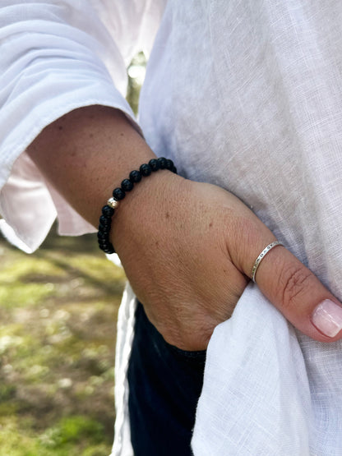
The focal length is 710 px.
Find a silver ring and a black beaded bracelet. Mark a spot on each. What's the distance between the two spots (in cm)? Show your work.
Silver ring: at (262, 257), depth: about 33.6 cm
Black beaded bracelet: at (122, 195), depth: about 36.7 cm
Difference across the image: about 7.6 cm
Depth difference = 36.7 - 33.6 = 3.1 cm
Distance = sqrt(difference across the image^2 + depth difference^2) = sqrt(7.6^2 + 3.1^2) = 8.2 cm
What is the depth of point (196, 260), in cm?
35.1
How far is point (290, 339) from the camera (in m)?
0.33
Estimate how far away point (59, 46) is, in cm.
38.4
